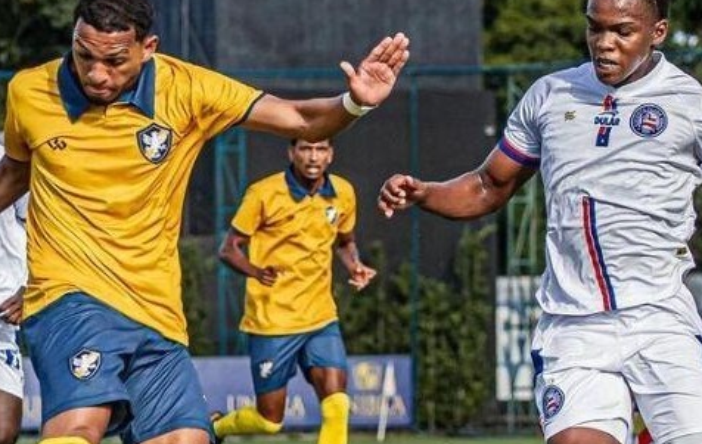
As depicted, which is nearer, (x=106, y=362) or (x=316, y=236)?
(x=106, y=362)

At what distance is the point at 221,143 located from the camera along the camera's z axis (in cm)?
2642

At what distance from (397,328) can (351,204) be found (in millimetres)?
10820

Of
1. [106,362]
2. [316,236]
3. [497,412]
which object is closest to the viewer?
[106,362]

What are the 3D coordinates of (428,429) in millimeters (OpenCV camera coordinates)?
(825, 2216, 26147)

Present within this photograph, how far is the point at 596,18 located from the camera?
27.2ft

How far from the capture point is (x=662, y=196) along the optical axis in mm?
8309

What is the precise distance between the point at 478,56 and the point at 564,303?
2399 cm

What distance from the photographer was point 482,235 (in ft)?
87.8

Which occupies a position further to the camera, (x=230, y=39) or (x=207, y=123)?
(x=230, y=39)

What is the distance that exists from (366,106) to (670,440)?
154 centimetres

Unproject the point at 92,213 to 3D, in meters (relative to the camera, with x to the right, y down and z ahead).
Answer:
(-0.84, -0.03, 8.00)

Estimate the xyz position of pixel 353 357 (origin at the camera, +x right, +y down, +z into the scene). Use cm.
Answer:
(2, 142, 2569)

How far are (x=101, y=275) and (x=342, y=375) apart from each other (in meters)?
6.81

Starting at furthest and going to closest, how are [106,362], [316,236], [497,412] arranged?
1. [497,412]
2. [316,236]
3. [106,362]

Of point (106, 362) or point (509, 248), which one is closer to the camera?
point (106, 362)

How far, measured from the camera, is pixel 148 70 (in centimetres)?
813

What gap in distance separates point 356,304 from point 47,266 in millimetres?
18247

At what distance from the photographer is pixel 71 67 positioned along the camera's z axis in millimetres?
8109

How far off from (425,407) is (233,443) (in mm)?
2182

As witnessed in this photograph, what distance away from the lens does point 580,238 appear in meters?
8.33

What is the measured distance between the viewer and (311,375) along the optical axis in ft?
48.7

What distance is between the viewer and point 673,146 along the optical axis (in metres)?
8.30
